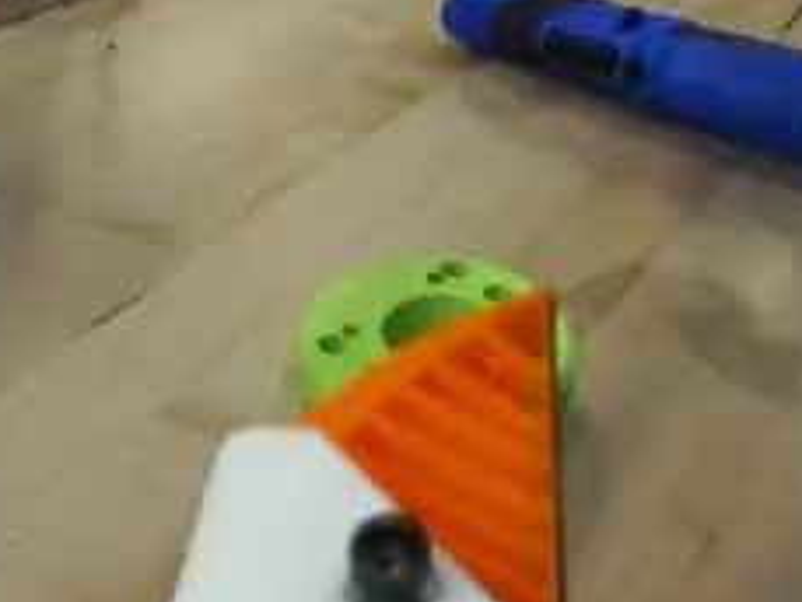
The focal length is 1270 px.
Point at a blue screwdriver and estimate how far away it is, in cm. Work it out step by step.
Position in the image: (751, 89)
Endpoints: (671, 122), (703, 25)
Apparent size = √((703 − 671)² + (122 − 25)²) = 102 px
True size ≈ 4.4 cm
Distance from the camera = focal length × true size / apparent size = 1270 × 4.4 / 102 = 54.8 cm
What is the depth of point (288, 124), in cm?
53.9
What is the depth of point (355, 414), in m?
0.164
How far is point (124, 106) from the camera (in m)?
0.534
